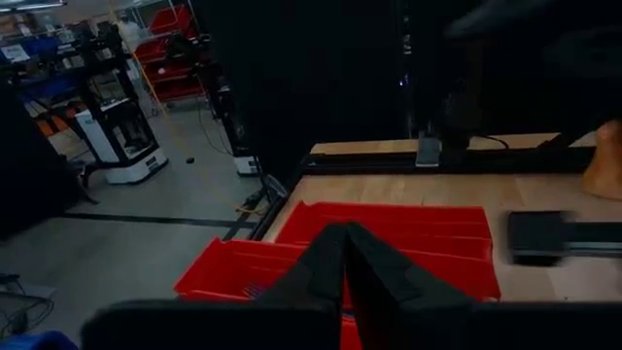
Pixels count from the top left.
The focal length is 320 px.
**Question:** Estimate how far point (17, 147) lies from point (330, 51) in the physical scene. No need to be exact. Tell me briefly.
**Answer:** Best guess: 3.3 meters.

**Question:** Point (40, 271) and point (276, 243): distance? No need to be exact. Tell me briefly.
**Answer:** roughly 2.9 meters

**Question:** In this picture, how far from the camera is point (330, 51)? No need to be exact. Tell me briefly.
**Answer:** 1.3 meters from the camera.

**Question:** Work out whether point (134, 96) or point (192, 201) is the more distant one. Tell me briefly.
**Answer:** Point (134, 96) is further away.

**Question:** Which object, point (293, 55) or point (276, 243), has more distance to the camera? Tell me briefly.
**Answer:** point (293, 55)

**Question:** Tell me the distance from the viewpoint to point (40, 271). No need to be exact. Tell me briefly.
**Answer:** Depth: 2.4 meters.

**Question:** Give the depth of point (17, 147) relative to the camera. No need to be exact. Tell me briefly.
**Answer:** About 2.9 meters.

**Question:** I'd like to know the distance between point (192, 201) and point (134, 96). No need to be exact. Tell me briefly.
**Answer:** 1.4 meters

